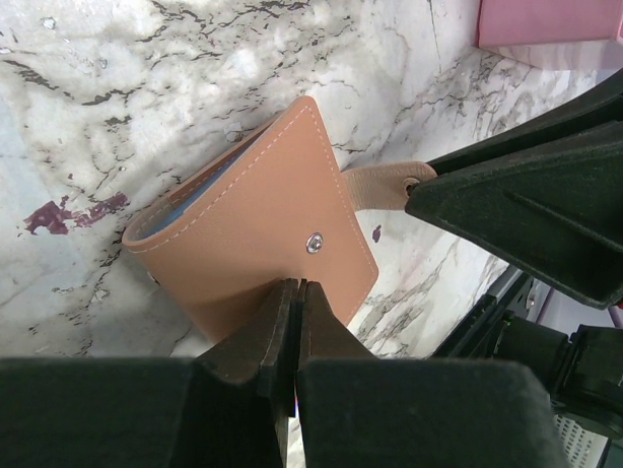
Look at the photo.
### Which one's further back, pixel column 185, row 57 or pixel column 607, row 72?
pixel column 607, row 72

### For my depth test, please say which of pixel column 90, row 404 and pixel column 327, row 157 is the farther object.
pixel column 327, row 157

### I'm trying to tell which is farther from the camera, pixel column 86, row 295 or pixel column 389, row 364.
pixel column 86, row 295

